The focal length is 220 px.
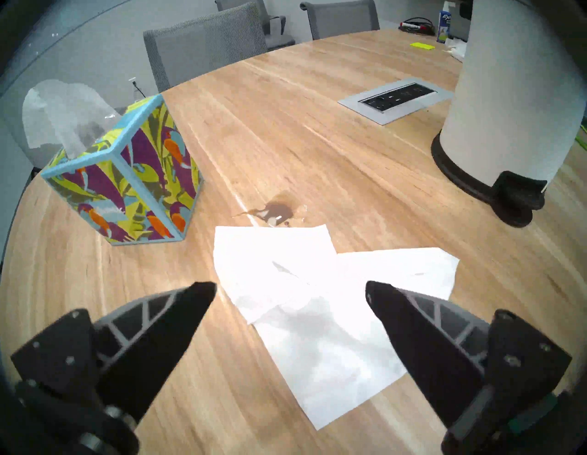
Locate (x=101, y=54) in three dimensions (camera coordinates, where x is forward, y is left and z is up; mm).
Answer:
(1359, 1587, 1424)

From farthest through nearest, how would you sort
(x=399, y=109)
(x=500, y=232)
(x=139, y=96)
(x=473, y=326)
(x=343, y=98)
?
(x=139, y=96) → (x=343, y=98) → (x=399, y=109) → (x=500, y=232) → (x=473, y=326)

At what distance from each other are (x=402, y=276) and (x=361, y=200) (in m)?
0.10

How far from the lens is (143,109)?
19.6 cm

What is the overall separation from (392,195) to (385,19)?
1450mm

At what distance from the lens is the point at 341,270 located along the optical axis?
0.21 metres

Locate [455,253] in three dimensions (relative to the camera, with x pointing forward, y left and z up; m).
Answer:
(0.212, -0.167, -0.028)

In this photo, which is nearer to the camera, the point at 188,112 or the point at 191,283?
the point at 191,283

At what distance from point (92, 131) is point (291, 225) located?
0.22 meters

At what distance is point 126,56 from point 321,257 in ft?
7.97

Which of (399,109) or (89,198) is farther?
(399,109)

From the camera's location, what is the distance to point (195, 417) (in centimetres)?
15.1

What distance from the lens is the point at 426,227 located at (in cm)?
23.4

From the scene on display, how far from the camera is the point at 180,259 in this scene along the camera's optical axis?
0.24 meters

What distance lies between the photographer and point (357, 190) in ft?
0.91

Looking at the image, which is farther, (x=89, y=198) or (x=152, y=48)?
(x=152, y=48)

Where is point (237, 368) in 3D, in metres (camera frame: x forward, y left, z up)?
(0.173, 0.045, -0.118)

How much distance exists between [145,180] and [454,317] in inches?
9.51

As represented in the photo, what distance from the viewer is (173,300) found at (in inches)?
3.20

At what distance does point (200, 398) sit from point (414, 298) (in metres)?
0.18

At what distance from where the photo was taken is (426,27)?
826 millimetres

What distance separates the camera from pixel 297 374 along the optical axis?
0.17 metres

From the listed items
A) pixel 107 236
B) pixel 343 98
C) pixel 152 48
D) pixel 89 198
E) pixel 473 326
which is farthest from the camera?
pixel 152 48
